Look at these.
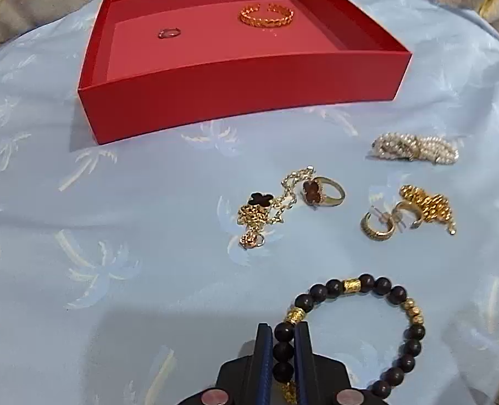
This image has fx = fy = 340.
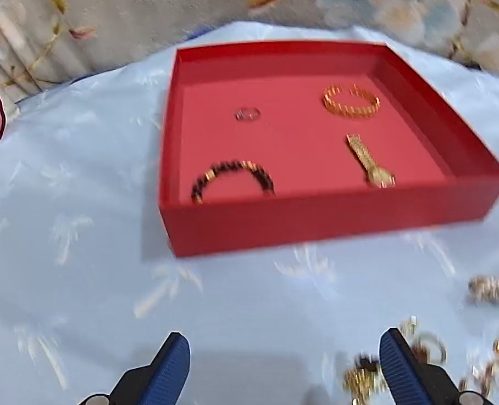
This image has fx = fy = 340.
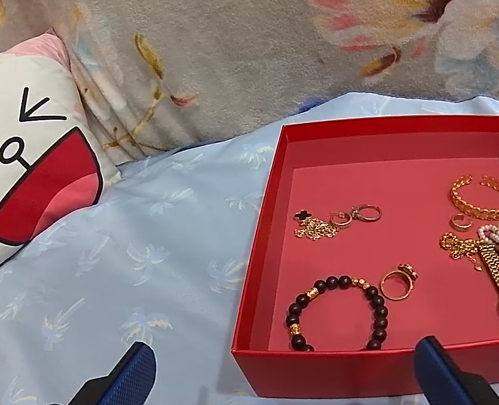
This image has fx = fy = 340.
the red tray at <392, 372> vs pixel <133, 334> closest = red tray at <392, 372>
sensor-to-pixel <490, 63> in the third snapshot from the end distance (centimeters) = 35.8
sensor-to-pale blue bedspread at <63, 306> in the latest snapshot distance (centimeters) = 25.4
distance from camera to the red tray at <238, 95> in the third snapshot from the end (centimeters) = 22.4
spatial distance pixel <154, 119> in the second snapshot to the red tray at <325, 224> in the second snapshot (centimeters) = 22.4
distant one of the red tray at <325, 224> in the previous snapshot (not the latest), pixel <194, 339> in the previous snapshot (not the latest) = red tray at <325, 224> in the previous snapshot (not the latest)
